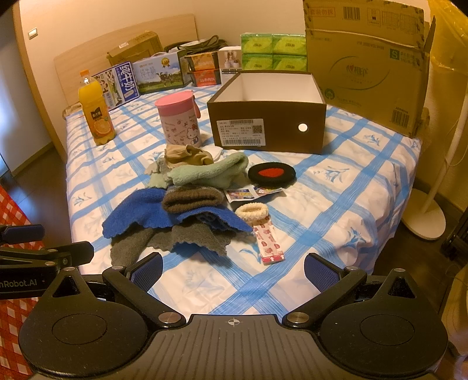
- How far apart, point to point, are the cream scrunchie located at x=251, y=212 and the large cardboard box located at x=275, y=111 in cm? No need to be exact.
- 22 centimetres.
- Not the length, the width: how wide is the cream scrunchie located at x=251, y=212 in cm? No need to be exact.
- 5 centimetres.
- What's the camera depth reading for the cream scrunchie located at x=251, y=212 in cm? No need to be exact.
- 33 centimetres.
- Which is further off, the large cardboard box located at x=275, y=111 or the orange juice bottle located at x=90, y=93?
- The orange juice bottle.
